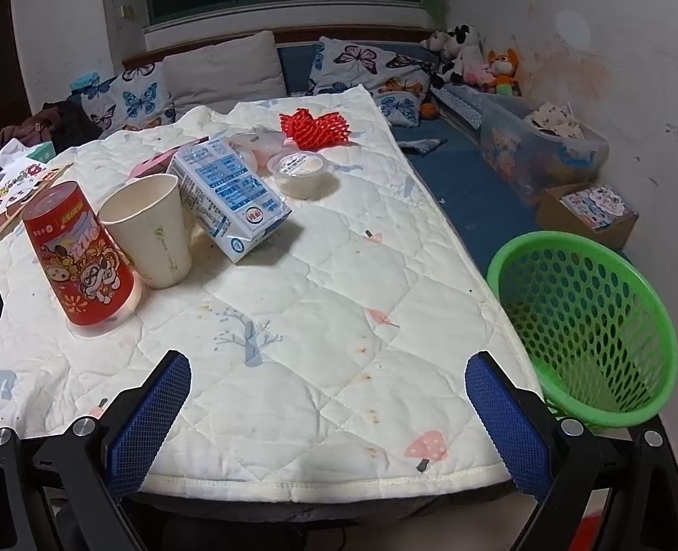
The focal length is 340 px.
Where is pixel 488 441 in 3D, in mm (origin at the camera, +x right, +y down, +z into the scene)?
(92, 103, 177)

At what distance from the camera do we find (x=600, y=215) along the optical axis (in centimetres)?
71.9

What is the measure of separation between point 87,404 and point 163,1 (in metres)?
2.772

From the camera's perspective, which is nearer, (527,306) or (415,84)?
(527,306)

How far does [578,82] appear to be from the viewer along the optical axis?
0.798 m

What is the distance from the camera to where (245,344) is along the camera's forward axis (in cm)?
22.9

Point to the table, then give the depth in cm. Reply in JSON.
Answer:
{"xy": [325, 482], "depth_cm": 16.4}

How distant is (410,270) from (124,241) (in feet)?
0.765

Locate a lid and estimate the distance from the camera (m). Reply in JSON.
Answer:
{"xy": [298, 170], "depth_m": 0.365}

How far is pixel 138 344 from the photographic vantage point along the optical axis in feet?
0.740

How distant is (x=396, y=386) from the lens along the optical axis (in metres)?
0.208

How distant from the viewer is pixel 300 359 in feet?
0.732

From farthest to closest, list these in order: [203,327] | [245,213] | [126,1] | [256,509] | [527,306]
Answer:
[126,1], [527,306], [245,213], [203,327], [256,509]

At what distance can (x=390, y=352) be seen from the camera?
227 millimetres

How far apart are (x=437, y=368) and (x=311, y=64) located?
5.459 feet

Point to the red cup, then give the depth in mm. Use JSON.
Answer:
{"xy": [80, 256], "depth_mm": 192}

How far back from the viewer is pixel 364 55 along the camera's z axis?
138.7cm

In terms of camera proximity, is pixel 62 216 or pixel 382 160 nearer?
pixel 62 216

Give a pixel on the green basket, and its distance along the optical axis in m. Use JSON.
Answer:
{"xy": [584, 327], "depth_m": 0.403}

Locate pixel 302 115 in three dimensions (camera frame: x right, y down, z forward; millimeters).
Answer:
(-51, -224, 439)

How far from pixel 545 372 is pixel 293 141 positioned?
0.538m
